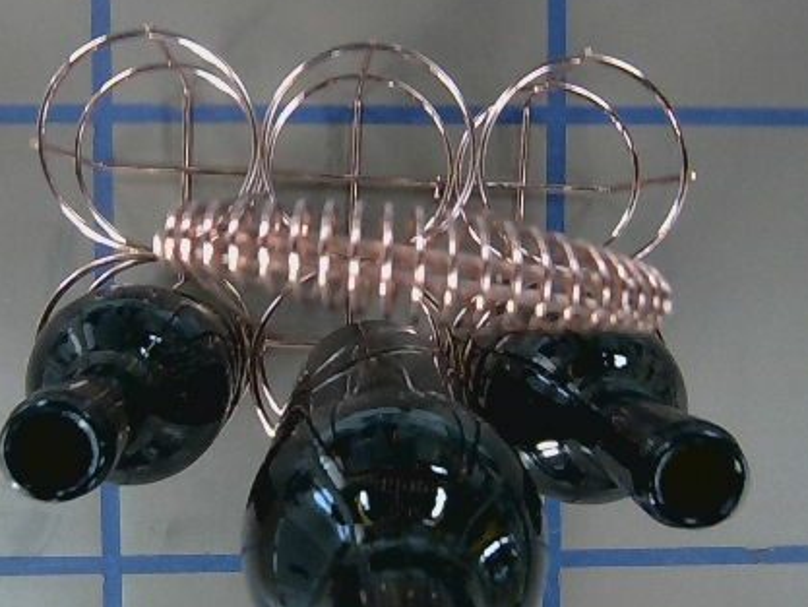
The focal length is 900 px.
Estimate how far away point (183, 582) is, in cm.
48.7
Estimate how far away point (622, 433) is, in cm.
25.3
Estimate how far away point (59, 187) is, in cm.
46.9
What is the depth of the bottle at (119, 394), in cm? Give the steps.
Actual size: about 6.9 cm
Edges: (97, 289), (138, 484)
Apparent size = sqrt((138 - 97)^2 + (484 - 289)^2) = 199 px
Distance = focal length * actual size / apparent size = 900 * 6.9 / 199 = 31.2 cm
